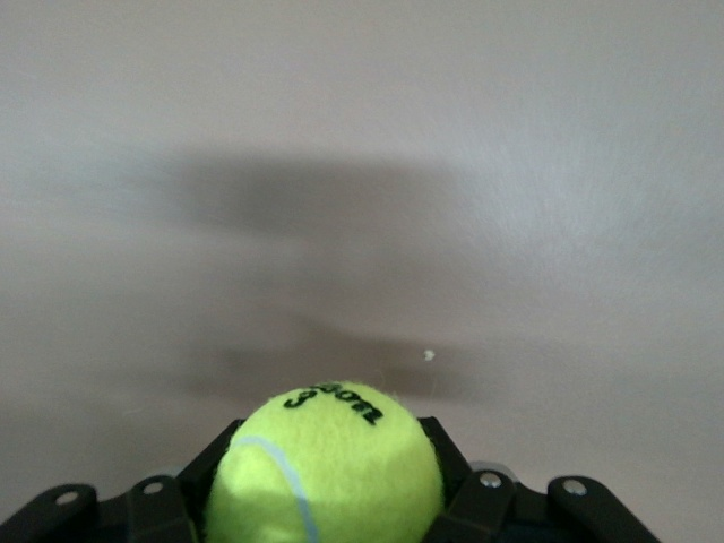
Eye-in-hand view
depth reading for the yellow-green tennis ball @ 328,474 - 0.104m
the spot at pixel 438,135 camera depth - 0.196m
further back: the spot at pixel 492,524 or the spot at pixel 129,113 - the spot at pixel 129,113
the spot at pixel 562,147 distance to camera - 0.192m
the yellow-green tennis ball @ 328,474 → the spot at pixel 346,334 length - 0.114m
the spot at pixel 696,195 depth (from camera) - 0.189m
depth of the spot at pixel 488,86 - 0.191m
camera depth of the spot at pixel 346,334 - 0.216m
